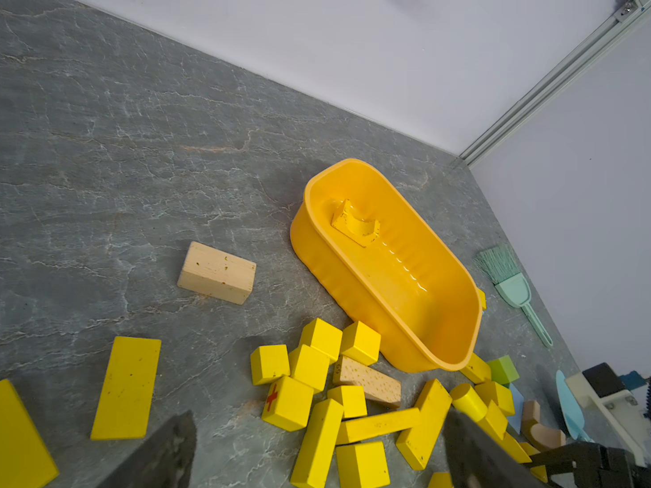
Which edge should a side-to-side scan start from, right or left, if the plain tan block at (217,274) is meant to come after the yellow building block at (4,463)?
left

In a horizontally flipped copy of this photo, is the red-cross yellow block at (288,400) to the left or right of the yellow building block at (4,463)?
left

